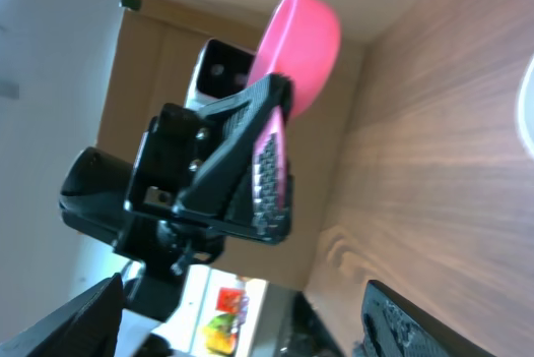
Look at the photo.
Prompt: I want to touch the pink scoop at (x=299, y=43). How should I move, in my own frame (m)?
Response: 0.028 m to the right, 0.062 m up and 0.104 m forward from the fingertips.

